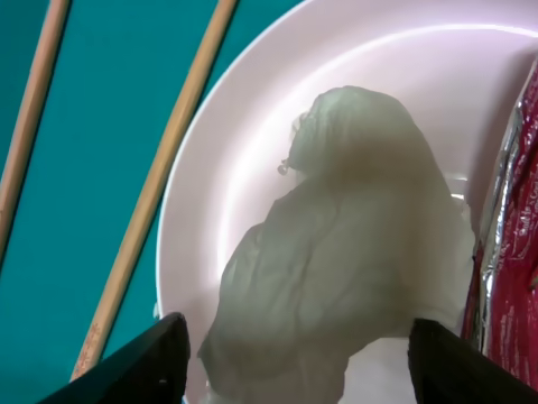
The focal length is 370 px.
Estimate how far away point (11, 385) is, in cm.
16.5
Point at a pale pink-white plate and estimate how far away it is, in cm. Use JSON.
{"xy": [391, 67], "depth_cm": 11.1}
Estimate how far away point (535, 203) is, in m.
0.093
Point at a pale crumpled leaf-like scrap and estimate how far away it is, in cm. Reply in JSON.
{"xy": [333, 235], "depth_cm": 11.5}
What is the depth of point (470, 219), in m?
0.111
